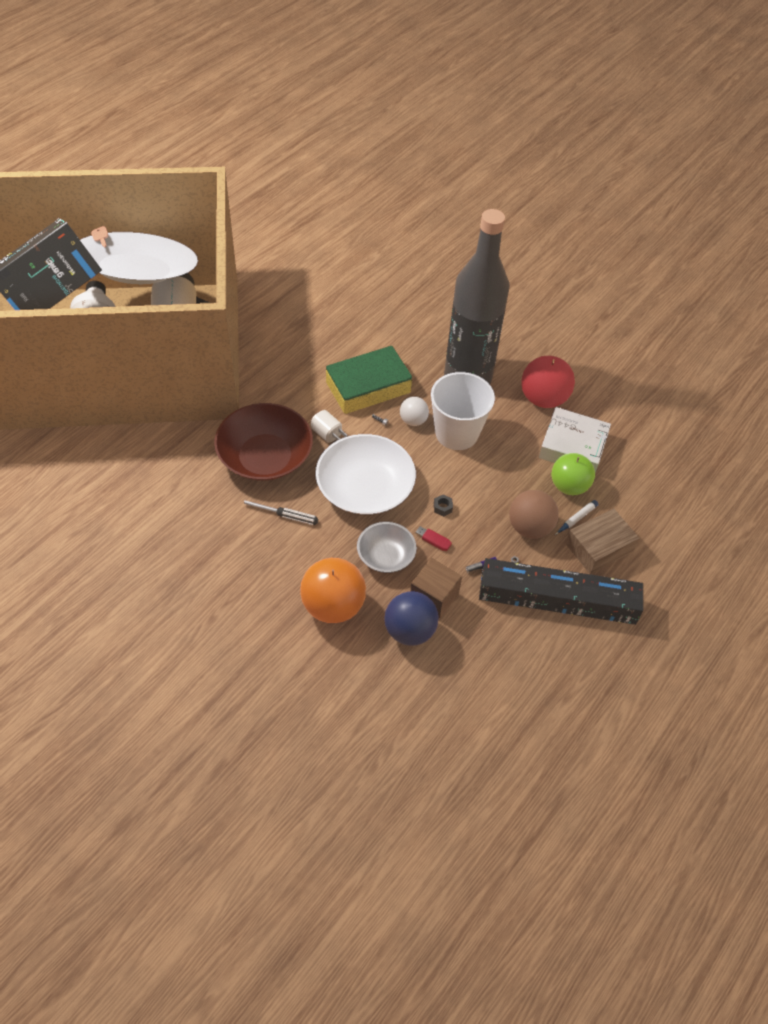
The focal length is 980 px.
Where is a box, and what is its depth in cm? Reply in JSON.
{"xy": [561, 591], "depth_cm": 126.6}
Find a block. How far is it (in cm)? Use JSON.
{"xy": [438, 585], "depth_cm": 125.3}
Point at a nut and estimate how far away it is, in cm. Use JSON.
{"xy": [443, 500], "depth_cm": 137.9}
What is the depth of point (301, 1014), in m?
1.009
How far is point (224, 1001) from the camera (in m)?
1.013
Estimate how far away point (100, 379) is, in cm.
136.5
